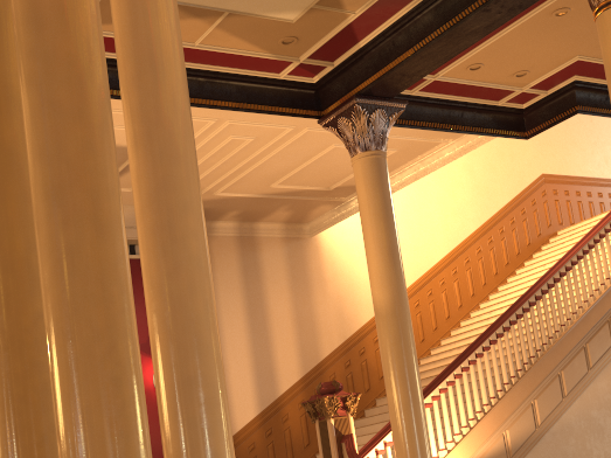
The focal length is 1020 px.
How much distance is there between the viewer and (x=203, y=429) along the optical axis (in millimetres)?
4827

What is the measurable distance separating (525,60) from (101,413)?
804 cm

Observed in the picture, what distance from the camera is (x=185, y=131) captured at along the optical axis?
5.29 meters

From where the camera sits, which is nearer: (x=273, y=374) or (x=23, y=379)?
(x=23, y=379)

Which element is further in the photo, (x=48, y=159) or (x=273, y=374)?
(x=273, y=374)

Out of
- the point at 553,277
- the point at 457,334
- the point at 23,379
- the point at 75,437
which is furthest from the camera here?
the point at 457,334

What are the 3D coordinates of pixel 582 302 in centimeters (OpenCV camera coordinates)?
(388, 102, 1410)

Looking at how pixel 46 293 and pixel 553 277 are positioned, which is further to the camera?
pixel 553 277

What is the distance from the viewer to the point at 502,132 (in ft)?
39.6

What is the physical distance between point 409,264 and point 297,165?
14.6ft

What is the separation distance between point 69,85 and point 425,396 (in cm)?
812

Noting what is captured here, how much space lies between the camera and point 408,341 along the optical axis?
32.2ft

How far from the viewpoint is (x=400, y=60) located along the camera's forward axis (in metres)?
9.64

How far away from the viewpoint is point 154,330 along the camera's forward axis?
5.01 meters

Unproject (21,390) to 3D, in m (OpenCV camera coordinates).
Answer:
(-1.24, 0.71, 4.43)

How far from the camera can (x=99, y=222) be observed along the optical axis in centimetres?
393

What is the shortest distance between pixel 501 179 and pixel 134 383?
15.6 m

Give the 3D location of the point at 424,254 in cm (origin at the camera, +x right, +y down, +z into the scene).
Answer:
(204, 44, 1728)

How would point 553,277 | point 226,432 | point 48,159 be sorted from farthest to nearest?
point 553,277, point 226,432, point 48,159

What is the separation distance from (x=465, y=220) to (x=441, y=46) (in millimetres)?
8931

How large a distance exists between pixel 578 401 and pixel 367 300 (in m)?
4.41

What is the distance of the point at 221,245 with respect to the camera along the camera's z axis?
596 inches

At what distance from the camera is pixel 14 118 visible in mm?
4787
